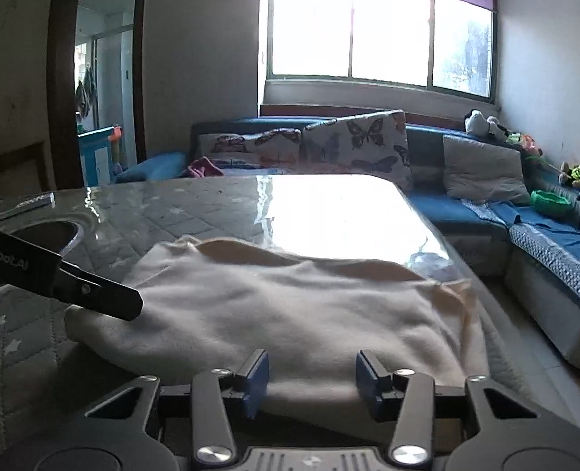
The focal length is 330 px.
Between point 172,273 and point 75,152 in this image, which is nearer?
point 172,273

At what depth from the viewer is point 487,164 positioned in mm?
1866

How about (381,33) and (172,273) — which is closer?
(172,273)

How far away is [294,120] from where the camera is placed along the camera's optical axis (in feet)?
6.60

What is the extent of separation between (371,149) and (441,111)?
1228 millimetres

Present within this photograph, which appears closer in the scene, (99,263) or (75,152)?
(99,263)

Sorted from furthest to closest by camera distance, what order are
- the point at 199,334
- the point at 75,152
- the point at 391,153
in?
1. the point at 75,152
2. the point at 391,153
3. the point at 199,334

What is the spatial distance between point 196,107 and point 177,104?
0.455 ft

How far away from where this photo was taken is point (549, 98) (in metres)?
1.81

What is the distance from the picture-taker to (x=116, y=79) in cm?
364.0

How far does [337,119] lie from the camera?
190.5 centimetres

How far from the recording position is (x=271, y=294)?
0.22 m

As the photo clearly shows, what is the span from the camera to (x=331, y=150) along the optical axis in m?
1.91

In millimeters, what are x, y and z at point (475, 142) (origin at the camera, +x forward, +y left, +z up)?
(1891, -1186, 643)

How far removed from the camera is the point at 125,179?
4.537 ft

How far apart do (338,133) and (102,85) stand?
11.405 feet

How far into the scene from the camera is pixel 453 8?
2.29 metres

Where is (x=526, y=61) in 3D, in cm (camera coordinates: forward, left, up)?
(198.3, -189.7, 153.6)

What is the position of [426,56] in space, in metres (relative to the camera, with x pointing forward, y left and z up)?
(2.521, -1.172, 1.651)

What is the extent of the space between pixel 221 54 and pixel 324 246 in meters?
2.03

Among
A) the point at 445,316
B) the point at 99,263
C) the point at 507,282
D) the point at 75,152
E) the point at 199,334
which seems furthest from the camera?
the point at 75,152

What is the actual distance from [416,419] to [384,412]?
25 millimetres

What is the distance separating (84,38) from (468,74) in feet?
13.75
